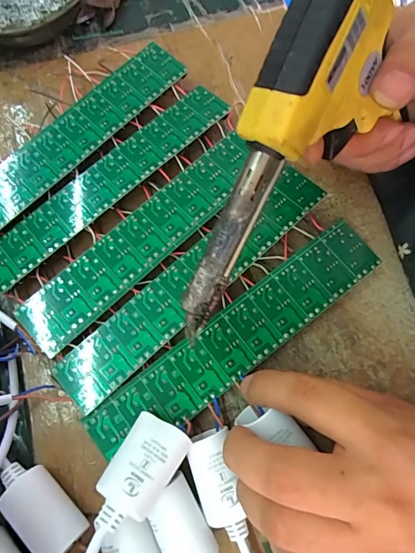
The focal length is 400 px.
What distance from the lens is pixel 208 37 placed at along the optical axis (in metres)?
0.328

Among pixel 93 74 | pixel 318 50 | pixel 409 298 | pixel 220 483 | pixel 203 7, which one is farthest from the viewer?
pixel 203 7

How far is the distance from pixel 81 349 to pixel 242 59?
0.840 ft

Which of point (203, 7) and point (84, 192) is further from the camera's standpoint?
point (203, 7)

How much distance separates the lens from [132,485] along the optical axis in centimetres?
18.4

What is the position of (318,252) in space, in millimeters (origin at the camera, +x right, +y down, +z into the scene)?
(71, -15, 259)

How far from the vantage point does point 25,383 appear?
246 millimetres

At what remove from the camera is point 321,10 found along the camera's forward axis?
0.163 meters

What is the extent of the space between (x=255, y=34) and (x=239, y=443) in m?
0.314

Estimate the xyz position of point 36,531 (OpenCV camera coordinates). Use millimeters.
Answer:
(-87, 129, 201)

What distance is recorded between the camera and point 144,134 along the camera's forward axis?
0.926 feet

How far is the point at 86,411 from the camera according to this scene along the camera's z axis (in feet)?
0.737

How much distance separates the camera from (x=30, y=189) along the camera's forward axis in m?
0.264

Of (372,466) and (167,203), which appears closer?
(372,466)

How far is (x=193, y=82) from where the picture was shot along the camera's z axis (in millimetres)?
316

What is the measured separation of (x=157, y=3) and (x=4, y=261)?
0.259 meters

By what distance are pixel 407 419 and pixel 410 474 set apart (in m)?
0.023

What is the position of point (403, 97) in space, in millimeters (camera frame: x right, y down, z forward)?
(94, -86, 195)

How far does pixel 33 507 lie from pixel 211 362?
0.120 metres

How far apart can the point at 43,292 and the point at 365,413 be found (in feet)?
0.626

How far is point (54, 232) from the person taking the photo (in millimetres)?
256

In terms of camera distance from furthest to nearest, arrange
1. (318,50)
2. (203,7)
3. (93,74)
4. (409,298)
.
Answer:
(203,7), (93,74), (409,298), (318,50)

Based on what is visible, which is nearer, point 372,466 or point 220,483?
point 372,466
